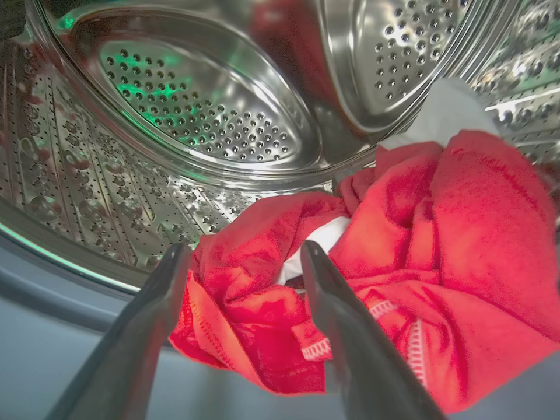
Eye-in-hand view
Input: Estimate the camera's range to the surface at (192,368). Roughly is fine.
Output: 15 cm
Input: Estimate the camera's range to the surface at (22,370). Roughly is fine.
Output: 11 cm
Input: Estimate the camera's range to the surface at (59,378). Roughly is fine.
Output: 12 cm
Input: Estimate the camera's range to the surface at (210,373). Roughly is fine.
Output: 15 cm
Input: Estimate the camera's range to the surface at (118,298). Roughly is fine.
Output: 16 cm
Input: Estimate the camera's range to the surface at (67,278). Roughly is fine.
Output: 16 cm
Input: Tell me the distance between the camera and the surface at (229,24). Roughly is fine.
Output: 33 cm
